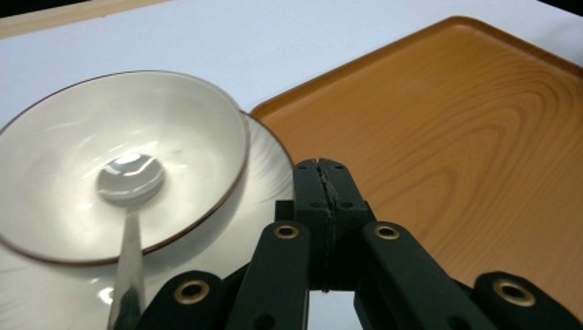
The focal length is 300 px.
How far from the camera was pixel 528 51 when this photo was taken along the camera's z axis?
374 millimetres

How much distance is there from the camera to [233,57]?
0.324 metres

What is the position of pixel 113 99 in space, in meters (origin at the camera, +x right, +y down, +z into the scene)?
(-0.103, -0.038, 0.172)

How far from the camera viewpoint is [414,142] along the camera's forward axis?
26.0cm

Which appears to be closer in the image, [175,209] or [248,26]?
[175,209]

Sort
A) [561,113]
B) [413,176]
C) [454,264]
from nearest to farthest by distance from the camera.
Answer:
[454,264] < [413,176] < [561,113]

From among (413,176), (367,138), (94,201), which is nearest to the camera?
(94,201)

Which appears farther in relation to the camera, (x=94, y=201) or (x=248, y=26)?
(x=248, y=26)

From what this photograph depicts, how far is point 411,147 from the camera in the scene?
0.255 metres

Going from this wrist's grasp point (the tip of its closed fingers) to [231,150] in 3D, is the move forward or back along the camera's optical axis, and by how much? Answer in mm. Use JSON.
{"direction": "forward", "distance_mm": 52}

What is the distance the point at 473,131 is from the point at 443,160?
56mm

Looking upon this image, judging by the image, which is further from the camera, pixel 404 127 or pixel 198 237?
pixel 404 127

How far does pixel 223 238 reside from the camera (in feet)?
0.596

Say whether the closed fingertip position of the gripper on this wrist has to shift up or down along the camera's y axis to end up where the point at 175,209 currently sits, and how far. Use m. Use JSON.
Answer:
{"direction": "down", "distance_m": 0.019}

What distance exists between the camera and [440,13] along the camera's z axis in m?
0.438

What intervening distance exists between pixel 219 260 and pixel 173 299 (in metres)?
0.124

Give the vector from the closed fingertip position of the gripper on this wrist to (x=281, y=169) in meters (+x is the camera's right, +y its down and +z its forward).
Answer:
(-0.016, -0.004, 0.083)

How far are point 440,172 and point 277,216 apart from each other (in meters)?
0.194

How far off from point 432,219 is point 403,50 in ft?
0.754

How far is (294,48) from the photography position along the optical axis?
344mm

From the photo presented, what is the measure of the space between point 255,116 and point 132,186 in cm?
11.8

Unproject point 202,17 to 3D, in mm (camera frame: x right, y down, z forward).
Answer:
(-111, -185, 371)

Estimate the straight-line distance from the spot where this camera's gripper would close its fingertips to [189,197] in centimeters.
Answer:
10.2

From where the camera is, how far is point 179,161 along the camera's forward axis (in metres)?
0.196

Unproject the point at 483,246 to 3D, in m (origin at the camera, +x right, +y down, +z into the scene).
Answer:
(0.131, 0.056, 0.202)

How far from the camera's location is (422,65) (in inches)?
13.37

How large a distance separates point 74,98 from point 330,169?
147 millimetres
